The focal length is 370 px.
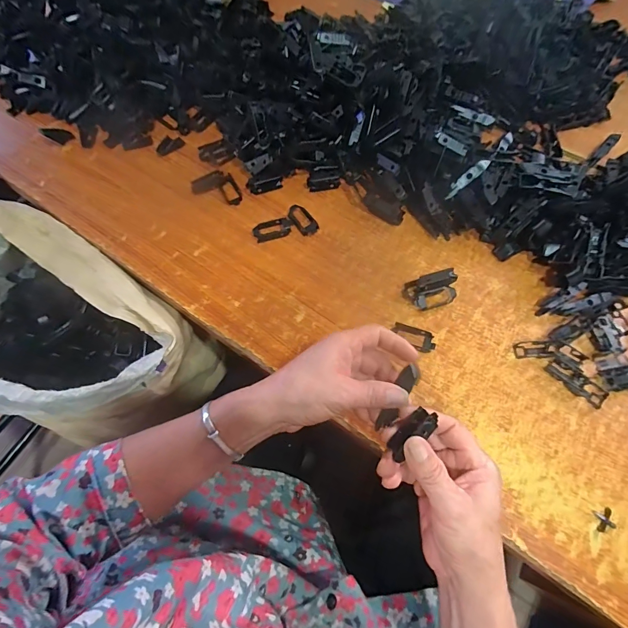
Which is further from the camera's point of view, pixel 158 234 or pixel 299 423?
pixel 158 234

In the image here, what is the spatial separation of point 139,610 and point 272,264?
1.144 feet

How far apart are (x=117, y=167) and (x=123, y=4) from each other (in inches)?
10.01

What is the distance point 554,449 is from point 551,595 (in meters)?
0.654

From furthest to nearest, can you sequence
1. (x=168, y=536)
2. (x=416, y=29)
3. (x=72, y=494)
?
(x=416, y=29), (x=168, y=536), (x=72, y=494)

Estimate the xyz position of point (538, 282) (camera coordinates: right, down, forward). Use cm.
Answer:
(27.7, -3.9, 45.0)

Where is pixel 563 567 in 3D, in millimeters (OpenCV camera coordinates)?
(223, 227, 327)

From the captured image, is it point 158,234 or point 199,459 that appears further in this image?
point 158,234

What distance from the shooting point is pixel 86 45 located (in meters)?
0.555

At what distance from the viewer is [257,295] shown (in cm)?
43.9

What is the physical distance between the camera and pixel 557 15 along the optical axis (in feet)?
1.992

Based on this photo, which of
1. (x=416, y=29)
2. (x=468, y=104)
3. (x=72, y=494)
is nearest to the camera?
(x=72, y=494)

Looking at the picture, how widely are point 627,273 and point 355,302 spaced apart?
12.75 inches

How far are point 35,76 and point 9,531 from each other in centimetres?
65.9

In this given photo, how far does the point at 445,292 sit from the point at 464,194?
0.129 m

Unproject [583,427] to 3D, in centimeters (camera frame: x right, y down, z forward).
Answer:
(27.9, 11.7, 37.8)

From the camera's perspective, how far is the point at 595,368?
0.399m

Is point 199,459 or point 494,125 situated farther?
point 494,125

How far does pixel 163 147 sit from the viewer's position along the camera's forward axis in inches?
21.07

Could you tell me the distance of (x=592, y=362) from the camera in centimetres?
40.4

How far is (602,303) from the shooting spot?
1.347ft

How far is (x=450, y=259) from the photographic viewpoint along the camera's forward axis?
1.520ft

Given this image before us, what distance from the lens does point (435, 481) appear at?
0.912 feet
